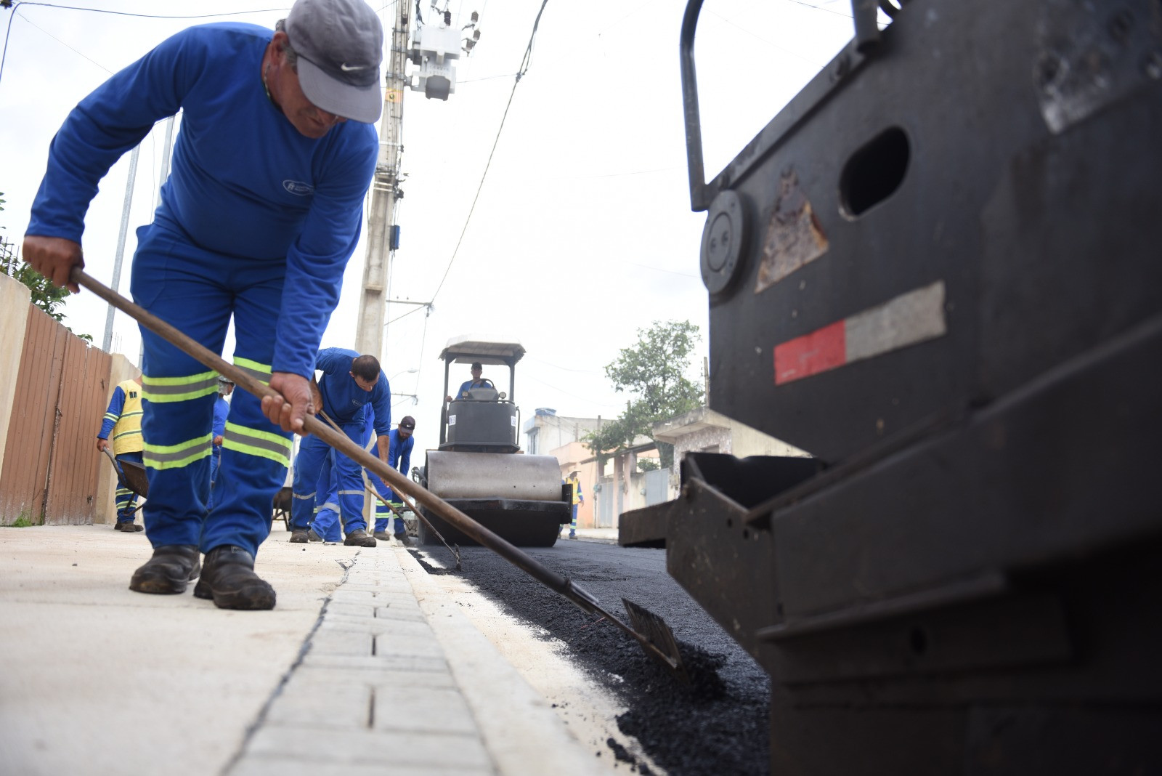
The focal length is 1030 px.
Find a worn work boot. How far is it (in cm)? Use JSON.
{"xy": [234, 581], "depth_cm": 317.2}
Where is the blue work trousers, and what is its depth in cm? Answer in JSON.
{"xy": [195, 393], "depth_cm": 361.9}
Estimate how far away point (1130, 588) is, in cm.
168.6
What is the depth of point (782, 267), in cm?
232.7
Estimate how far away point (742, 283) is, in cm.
248.1
